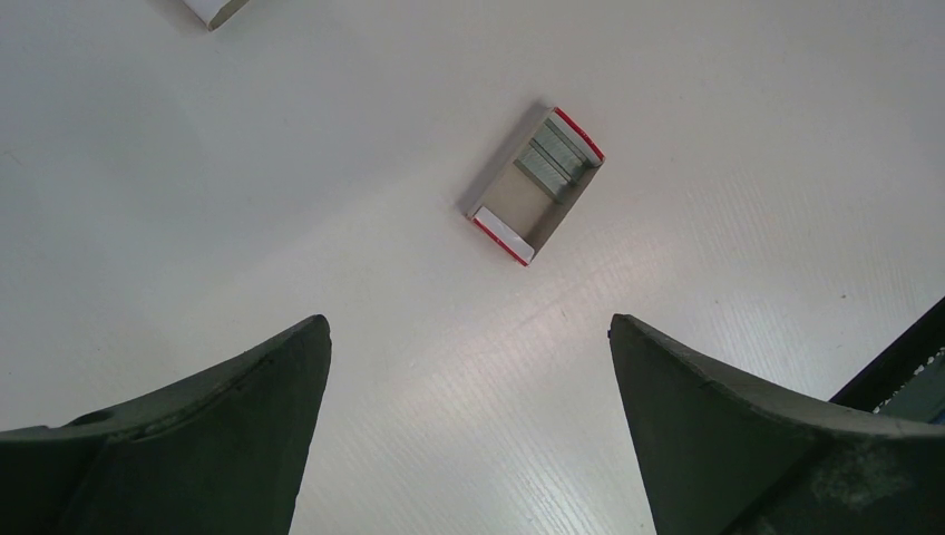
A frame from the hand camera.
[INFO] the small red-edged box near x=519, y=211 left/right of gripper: right
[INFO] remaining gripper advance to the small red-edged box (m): 0.09
